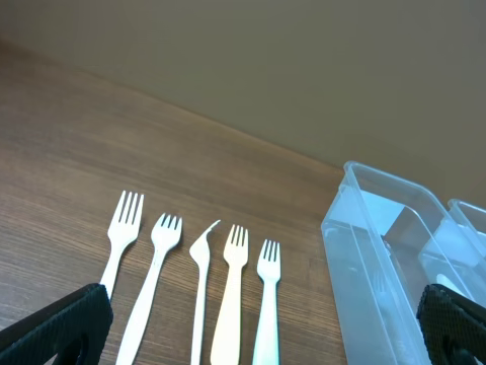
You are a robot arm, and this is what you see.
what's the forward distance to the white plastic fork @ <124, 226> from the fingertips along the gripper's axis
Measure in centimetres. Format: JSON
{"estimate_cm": 20.0}
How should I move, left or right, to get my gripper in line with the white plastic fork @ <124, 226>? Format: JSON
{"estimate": "left"}
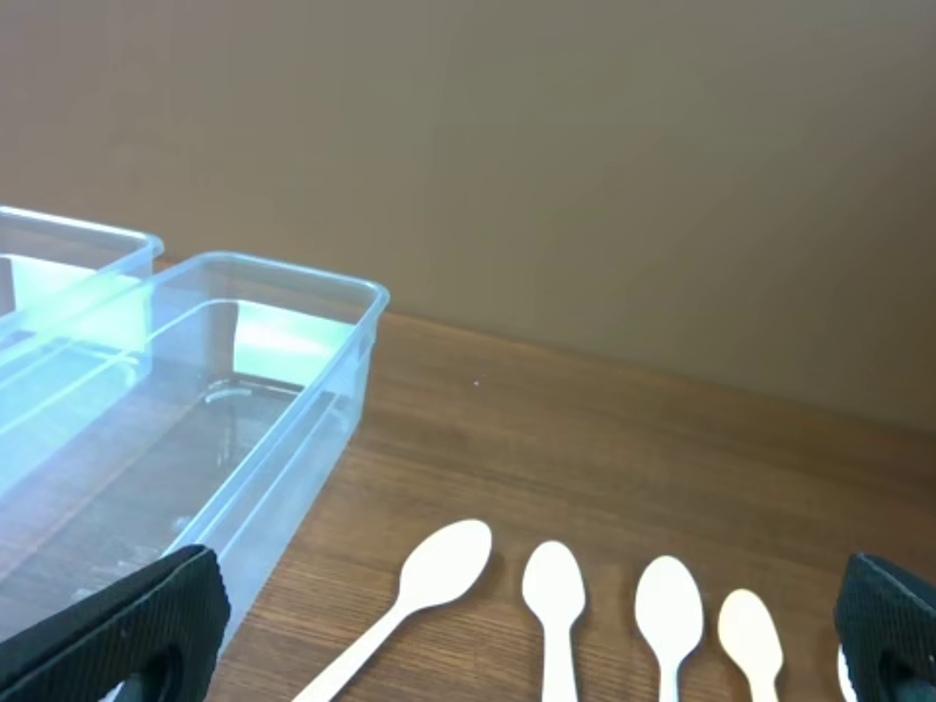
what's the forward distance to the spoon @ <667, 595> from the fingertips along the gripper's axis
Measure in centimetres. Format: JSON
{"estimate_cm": 18.7}
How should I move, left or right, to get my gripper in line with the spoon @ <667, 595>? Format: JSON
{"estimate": "right"}
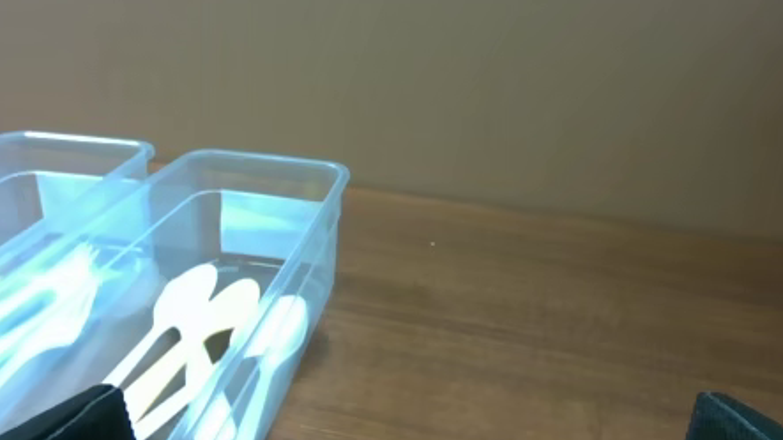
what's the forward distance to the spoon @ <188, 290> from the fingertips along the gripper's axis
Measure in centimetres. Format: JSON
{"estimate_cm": 28.0}
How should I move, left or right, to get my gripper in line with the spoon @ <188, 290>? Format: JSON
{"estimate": "left"}
